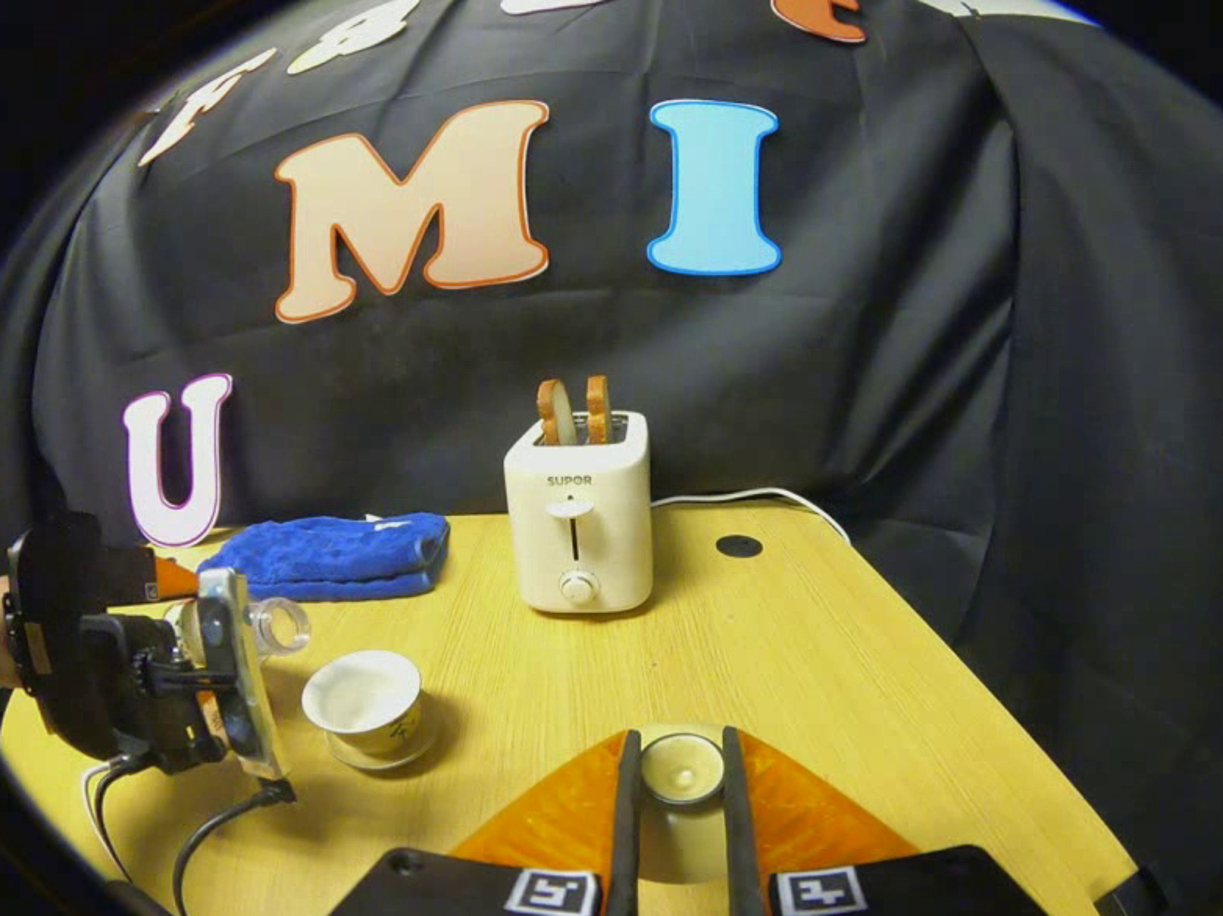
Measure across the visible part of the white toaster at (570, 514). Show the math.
Physical size ≈ 12.2 cm
Endpoints: (509, 518), (649, 509)
Size in the image = √((649 - 509)² + (518 - 509)²) = 140 px
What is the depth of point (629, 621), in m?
0.452
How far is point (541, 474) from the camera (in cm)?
39.3
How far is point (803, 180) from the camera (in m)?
0.484
